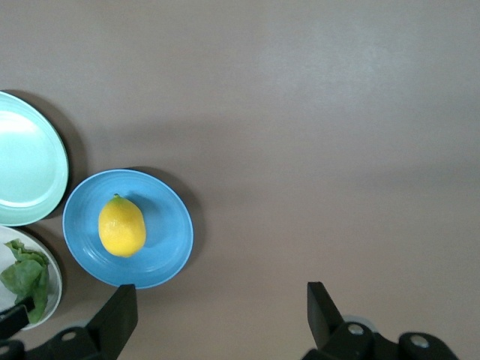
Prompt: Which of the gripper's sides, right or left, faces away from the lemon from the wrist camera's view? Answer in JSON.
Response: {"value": "right"}

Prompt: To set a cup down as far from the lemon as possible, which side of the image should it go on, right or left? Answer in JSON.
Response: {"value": "right"}

